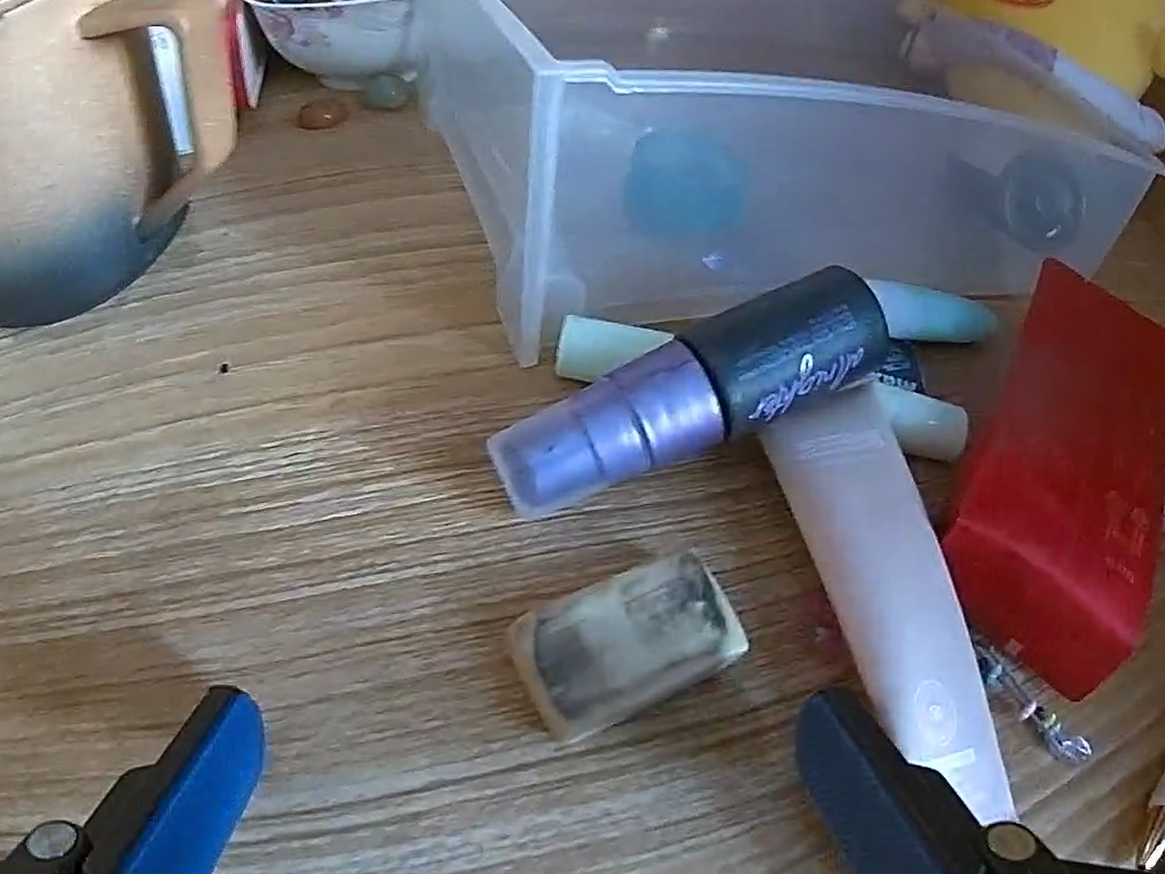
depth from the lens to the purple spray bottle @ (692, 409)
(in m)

I'd estimate 0.133 meters.

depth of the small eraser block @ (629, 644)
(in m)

I'd estimate 0.123 meters.

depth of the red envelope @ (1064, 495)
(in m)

I'd estimate 0.125 meters.

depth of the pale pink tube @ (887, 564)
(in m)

I'd estimate 0.125 meters.

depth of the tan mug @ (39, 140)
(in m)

I'd estimate 0.130 meters.

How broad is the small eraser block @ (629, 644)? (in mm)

Something like 25 millimeters.

